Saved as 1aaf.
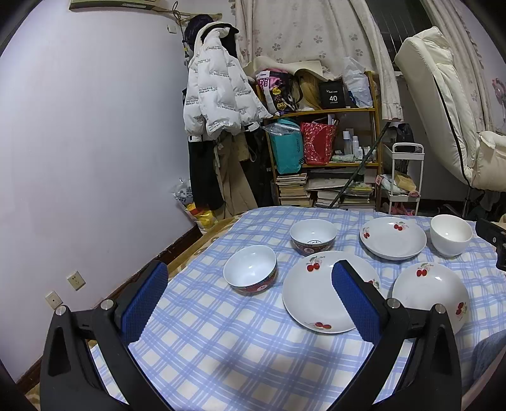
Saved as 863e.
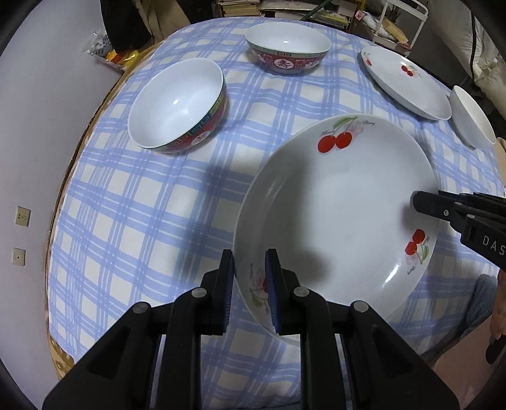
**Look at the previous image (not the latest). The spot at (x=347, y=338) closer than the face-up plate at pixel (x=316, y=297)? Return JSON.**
{"answer": true}

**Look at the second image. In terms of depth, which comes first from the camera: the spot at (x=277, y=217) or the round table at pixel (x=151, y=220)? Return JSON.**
{"answer": "spot at (x=277, y=217)"}

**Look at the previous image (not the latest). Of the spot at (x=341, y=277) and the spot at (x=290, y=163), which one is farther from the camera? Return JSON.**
{"answer": "spot at (x=290, y=163)"}

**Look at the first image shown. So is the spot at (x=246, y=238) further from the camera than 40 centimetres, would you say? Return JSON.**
{"answer": true}

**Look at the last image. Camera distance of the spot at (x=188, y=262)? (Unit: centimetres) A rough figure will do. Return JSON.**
{"answer_cm": 17}

